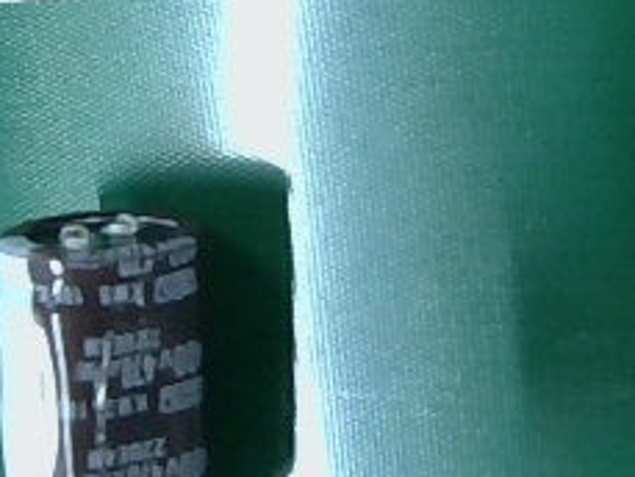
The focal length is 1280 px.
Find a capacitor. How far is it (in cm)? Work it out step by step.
Position in the image: (101, 339)
Endpoints: (0, 411), (199, 397)
Size in pixels = √((199 − 0)² + (411 − 397)²) = 199 px
Actual size ≈ 2.9 cm
Depth = focal length × actual size / size in pixels = 1280 × 2.9 / 199 = 18.7 cm
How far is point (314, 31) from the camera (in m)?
0.189
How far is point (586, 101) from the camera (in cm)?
17.8
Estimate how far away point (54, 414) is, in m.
0.185
